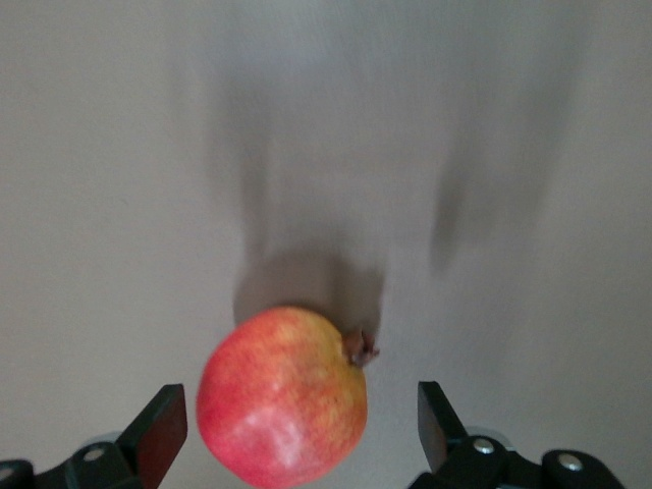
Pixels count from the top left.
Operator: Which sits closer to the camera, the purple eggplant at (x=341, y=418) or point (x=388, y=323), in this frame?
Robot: I can't tell, because I don't see any purple eggplant.
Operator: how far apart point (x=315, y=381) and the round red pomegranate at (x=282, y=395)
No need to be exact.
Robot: 14mm.
